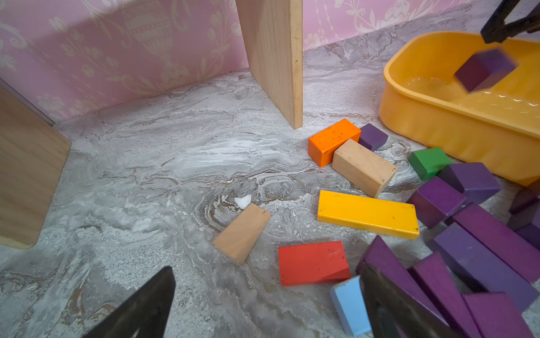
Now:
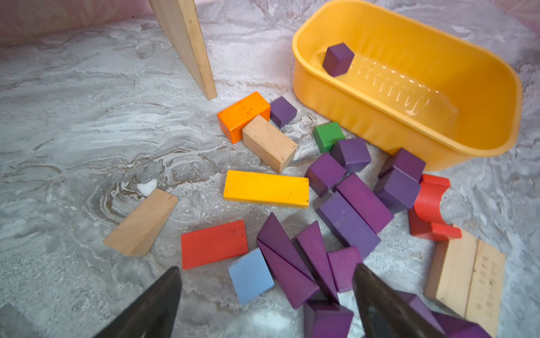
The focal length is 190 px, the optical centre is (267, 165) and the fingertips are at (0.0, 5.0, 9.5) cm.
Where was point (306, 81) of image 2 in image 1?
[401, 107]
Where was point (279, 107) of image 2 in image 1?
[368, 133]
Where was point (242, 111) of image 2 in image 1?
[332, 135]
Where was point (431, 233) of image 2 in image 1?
out of view
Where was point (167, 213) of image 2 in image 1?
[262, 226]
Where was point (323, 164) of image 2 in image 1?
[434, 188]
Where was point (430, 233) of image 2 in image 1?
out of view
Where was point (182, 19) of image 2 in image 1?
[289, 60]
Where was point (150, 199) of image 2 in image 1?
[247, 212]
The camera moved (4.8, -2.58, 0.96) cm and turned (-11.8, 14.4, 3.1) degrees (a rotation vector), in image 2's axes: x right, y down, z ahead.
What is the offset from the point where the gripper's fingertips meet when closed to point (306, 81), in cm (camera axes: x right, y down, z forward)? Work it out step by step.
Match in image 1: (401, 107)
Lens distortion: small
Corrected for the turn = (401, 107) rotated by (11.8, -14.4, -3.1) degrees = (343, 66)
Parallax in x = 343 - 306 = 37 px
Pixels from centre = 343 - 267 = 76 px
Depth = (focal length * move right - pixels from centre * move ahead) / parallax = (190 * 4.8 - 76 * 0.96) / 37 = (912 - 72.96) / 37 = 839.04 / 37 = 22.7 cm
Right of the camera ~ 4.6 cm
Down from the camera ~ -9.4 cm
Offset = (right, down, depth) - fingertips = (4.6, -9.4, 22.7) - (0.0, 5.0, 9.5) = (4.6, -14.4, 13.2) cm
Between the fingers? no
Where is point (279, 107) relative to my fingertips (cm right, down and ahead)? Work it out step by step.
Match in image 1: (368, 133)
Lens distortion: small
Corrected for the turn = (368, 133) rotated by (11.8, -14.4, -3.1) degrees = (314, 92)
Parallax in x = 314 - 279 = 35 px
Pixels from centre = 314 - 267 = 47 px
Depth = (focal length * move right - pixels from centre * move ahead) / parallax = (190 * 4.8 - 47 * 0.96) / 35 = (912 - 45.12) / 35 = 866.88 / 35 = 24.8 cm
Right of the camera ~ 1.5 cm
Down from the camera ~ -7.1 cm
Offset = (right, down, depth) - fingertips = (1.5, -7.1, 24.8) - (0.0, 5.0, 9.5) = (1.5, -12.1, 15.3) cm
Between the fingers? no
